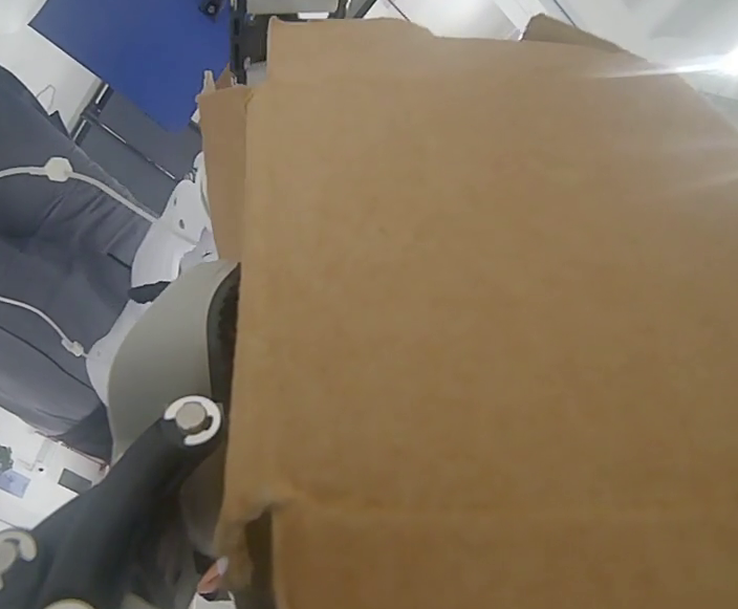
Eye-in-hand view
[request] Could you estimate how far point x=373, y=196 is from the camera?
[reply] 0.086 metres
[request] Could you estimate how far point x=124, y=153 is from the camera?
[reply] 3.516 metres
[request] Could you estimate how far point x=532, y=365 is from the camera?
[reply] 0.076 metres
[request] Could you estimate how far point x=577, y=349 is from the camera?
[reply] 0.078 metres
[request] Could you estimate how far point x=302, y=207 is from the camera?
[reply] 0.082 metres
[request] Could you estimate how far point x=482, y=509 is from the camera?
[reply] 0.064 metres
